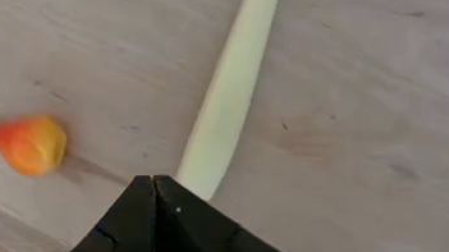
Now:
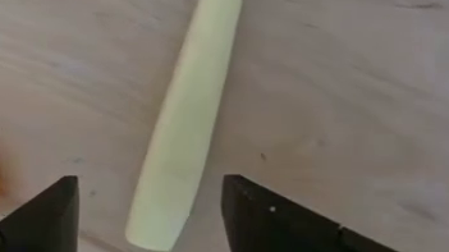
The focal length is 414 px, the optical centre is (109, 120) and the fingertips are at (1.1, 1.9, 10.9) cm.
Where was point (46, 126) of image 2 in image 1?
[110, 98]
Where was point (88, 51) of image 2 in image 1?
[149, 40]
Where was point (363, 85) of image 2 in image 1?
[366, 73]
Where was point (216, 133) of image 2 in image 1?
[249, 108]
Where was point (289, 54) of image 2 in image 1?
[309, 47]
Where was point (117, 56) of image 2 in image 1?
[172, 45]
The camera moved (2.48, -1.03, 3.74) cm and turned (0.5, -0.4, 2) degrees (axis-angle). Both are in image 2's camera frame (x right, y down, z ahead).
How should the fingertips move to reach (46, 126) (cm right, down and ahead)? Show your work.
Same point in image 1: (110, 98)
Lens distortion: small
Corrected for the turn = (110, 98) rotated by (-0.5, 0.4, -2) degrees = (112, 102)
Shift in x = 112 - 46 = 66 px
Pixels from centre = 112 - 109 = 3 px
Depth = (focal length * move right - pixels from centre * move ahead) / shift = (414 * 2.48 - 3 * 3.74) / 66 = (1026.72 - 11.22) / 66 = 1015.5 / 66 = 15.4 cm
Right of the camera = (x - centre x) * depth / focal length = (46 - 109) * 15.4 / 414 = -2.3 cm
Down from the camera = (y - centre y) * depth / focal length = (126 - 120) * 15.4 / 414 = 0.2 cm
Offset = (right, down, depth) - fingertips = (-2.3, 0.2, 15.4) - (1.1, 1.9, 10.9) = (-3.4, -1.7, 4.5) cm
Would the fingertips close on that exact spot? no
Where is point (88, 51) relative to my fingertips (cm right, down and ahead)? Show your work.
Same point in image 1: (149, 40)
Lens distortion: small
Corrected for the turn = (149, 40) rotated by (-0.5, 0.4, -2) degrees = (149, 42)
Shift in x = 149 - 88 = 61 px
Pixels from centre = 149 - 109 = 40 px
Depth = (focal length * move right - pixels from centre * move ahead) / shift = (414 * 2.48 - 40 * 3.74) / 61 = (1026.72 - 149.6) / 61 = 877.12 / 61 = 14.4 cm
Right of the camera = (x - centre x) * depth / focal length = (88 - 109) * 14.4 / 414 = -0.7 cm
Down from the camera = (y - centre y) * depth / focal length = (51 - 120) * 14.4 / 414 = -2.4 cm
Offset = (right, down, depth) - fingertips = (-0.7, -2.4, 14.4) - (1.1, 1.9, 10.9) = (-1.8, -4.3, 3.5) cm
Would the fingertips close on that exact spot? no
